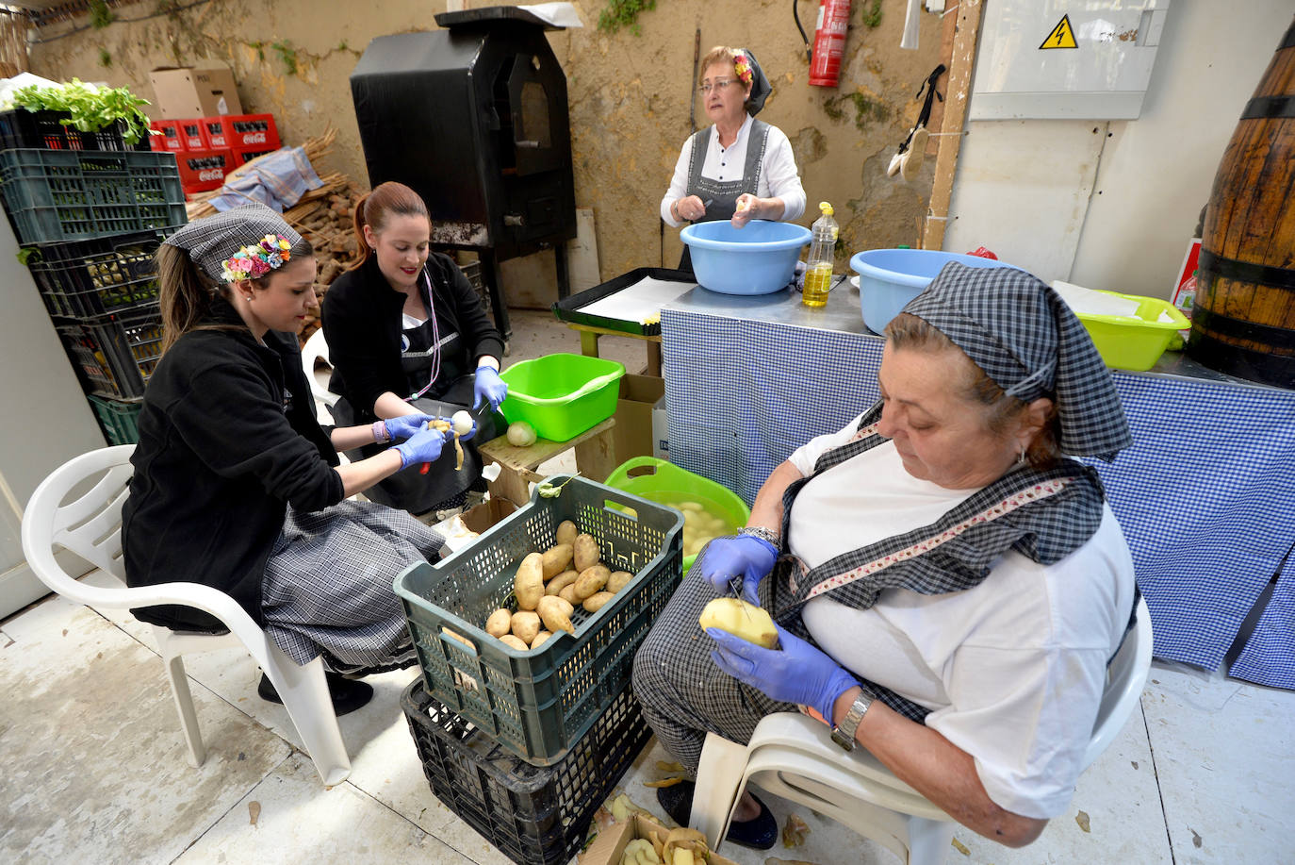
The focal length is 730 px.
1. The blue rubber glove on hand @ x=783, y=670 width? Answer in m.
0.090m.
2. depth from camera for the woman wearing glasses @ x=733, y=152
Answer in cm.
223.6cm.
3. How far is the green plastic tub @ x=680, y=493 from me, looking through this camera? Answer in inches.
66.0in.
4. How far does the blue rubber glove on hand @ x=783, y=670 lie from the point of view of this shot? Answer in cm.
98.1cm.
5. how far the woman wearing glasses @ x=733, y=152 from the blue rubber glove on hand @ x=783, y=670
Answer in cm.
171.8cm.
